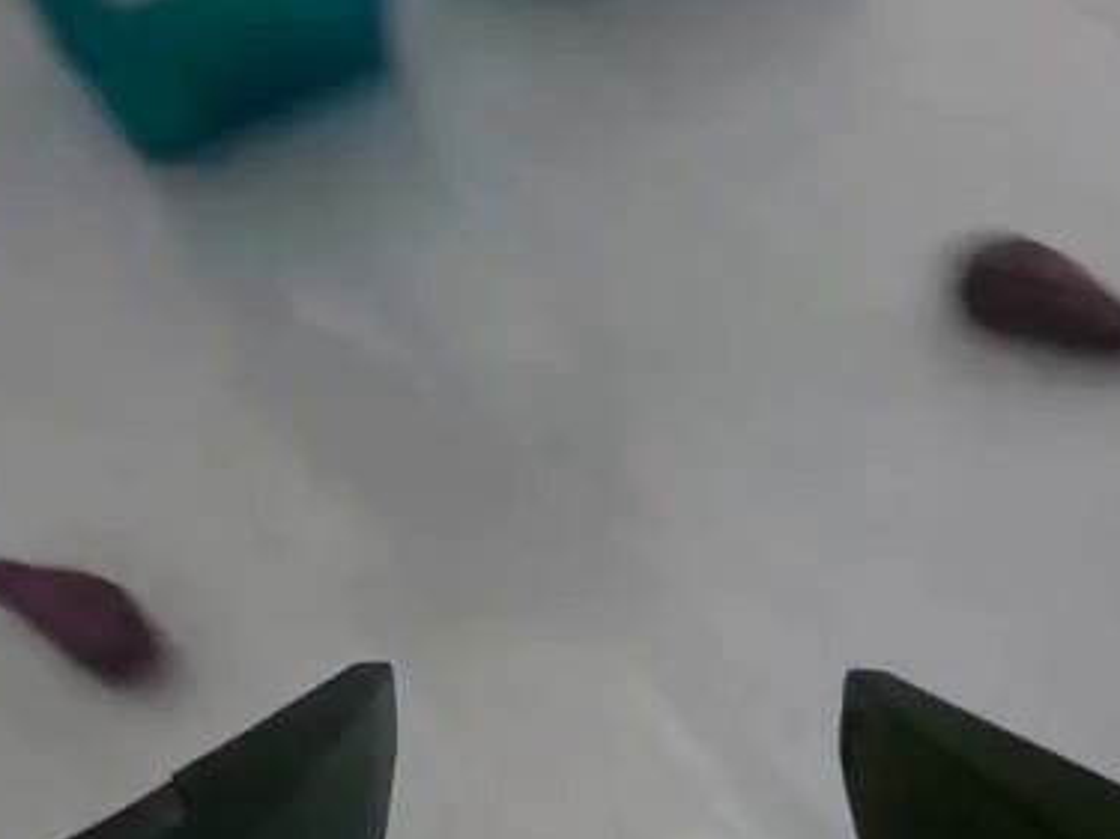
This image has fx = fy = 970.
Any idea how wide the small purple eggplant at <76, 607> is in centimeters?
around 2.0 cm

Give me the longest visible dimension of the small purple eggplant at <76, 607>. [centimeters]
around 5.1 cm

